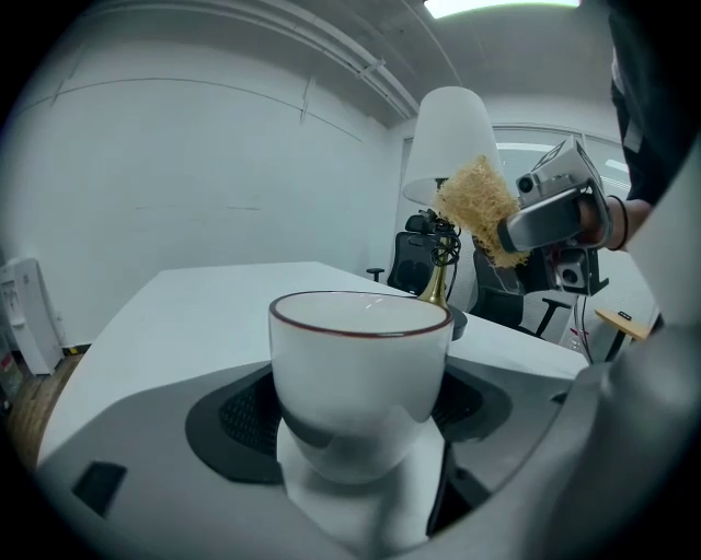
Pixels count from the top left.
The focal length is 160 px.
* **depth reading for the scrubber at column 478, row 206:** 9 cm
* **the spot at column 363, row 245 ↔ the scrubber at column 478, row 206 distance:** 205 cm
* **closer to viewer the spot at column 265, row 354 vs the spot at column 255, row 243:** the spot at column 265, row 354
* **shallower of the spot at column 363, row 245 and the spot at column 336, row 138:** the spot at column 336, row 138
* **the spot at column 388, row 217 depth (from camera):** 209 cm
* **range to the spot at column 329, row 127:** 134 cm
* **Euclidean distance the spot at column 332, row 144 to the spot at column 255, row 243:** 126 cm
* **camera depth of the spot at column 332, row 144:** 143 cm
